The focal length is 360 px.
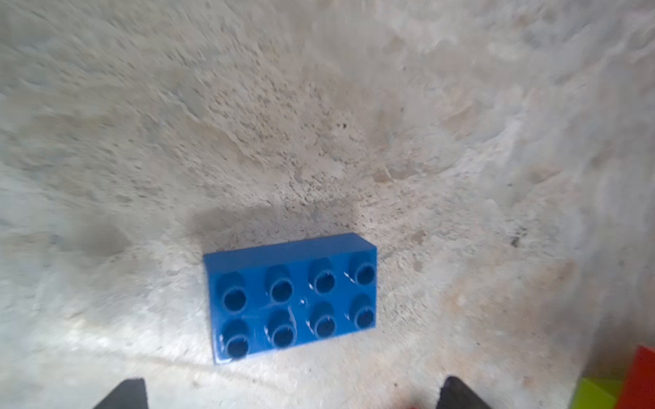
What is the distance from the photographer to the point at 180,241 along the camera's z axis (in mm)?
120

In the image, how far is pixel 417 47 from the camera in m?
0.14

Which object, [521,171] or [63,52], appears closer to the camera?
[63,52]

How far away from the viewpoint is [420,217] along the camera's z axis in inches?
6.22

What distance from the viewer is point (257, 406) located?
5.73 inches

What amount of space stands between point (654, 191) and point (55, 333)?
0.29 metres

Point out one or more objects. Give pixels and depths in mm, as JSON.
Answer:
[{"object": "blue eight-studded plastic brick", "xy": [293, 299], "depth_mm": 121}]

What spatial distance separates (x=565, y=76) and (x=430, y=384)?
0.481 feet

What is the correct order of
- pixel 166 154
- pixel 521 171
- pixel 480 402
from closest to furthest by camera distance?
pixel 480 402 → pixel 166 154 → pixel 521 171

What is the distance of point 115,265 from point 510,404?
205 mm

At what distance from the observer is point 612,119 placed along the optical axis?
191 mm

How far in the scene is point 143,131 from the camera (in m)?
0.11

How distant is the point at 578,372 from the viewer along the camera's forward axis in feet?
0.74

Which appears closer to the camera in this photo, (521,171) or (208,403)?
(208,403)

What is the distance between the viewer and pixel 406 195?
0.501 feet

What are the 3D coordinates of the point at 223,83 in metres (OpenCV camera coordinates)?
(-0.035, -0.037, 0.114)

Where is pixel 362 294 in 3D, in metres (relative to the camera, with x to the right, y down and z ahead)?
(0.012, 0.030, 0.134)

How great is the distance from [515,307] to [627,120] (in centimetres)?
10.4
